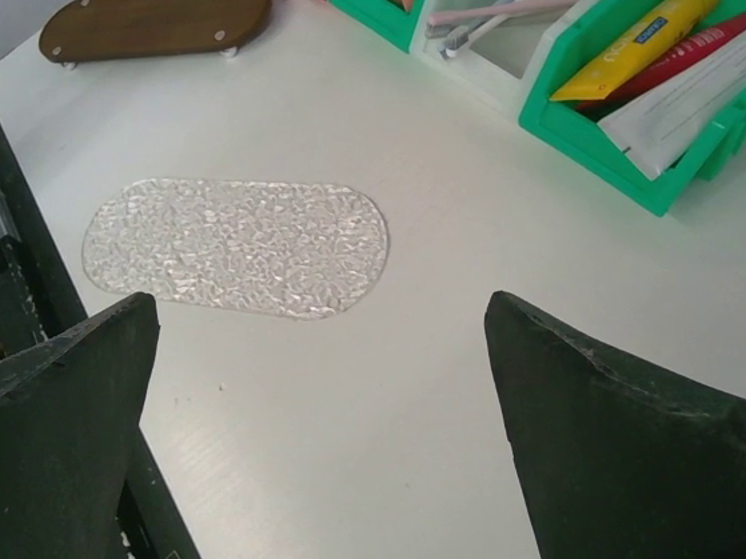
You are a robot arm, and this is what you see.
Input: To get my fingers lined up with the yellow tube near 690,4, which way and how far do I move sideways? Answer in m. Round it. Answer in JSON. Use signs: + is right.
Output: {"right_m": 0.26}
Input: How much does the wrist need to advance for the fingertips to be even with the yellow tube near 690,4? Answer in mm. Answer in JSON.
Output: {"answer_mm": 299}
